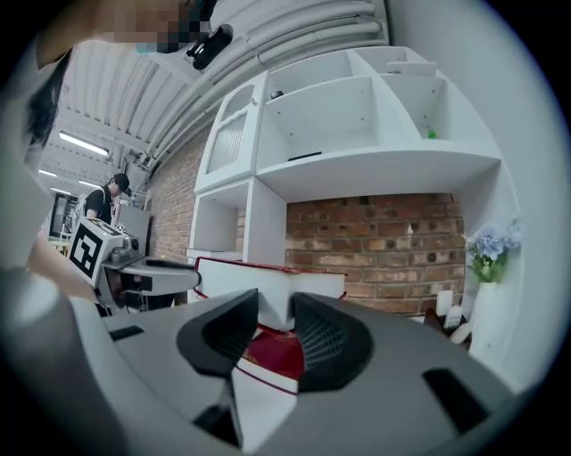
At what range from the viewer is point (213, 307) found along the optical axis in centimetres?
6.5

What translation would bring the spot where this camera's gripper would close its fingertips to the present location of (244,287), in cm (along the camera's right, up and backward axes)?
(-2.4, 0.0, -0.7)

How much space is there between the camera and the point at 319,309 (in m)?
0.075

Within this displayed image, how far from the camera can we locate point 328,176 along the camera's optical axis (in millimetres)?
339

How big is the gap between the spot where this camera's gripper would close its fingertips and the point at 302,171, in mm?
300

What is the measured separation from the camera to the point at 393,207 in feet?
1.399

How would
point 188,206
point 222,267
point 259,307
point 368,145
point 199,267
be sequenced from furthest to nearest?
point 188,206, point 368,145, point 199,267, point 222,267, point 259,307

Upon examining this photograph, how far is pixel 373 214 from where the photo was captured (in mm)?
462

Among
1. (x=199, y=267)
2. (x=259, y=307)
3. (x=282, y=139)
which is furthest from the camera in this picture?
(x=282, y=139)

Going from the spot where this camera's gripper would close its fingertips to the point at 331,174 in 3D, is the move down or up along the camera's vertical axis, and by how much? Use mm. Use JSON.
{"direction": "up", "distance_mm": 194}

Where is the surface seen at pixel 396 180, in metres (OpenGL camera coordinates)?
(0.333, 0.137, -0.303)

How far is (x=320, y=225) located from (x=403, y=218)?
1.087 ft

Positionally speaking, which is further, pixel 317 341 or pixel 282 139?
pixel 282 139

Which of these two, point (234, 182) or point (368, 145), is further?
point (368, 145)

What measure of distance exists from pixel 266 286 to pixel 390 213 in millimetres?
553

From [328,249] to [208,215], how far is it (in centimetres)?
50.4

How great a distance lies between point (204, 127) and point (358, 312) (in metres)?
2.055

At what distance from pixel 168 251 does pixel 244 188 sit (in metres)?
1.457

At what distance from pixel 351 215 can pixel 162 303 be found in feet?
1.997

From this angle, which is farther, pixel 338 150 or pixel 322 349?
pixel 338 150

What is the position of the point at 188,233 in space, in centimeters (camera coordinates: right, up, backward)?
(-78.3, -4.6, -104.3)

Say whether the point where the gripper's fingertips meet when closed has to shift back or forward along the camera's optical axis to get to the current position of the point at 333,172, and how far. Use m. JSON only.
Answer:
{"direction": "forward", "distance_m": 0.208}

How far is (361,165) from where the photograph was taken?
0.270 meters

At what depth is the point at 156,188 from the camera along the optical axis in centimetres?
193.2

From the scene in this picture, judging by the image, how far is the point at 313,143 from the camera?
0.539 meters

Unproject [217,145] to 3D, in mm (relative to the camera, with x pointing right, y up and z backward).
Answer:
(-252, 337, -471)

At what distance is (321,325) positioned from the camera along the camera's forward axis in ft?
0.230
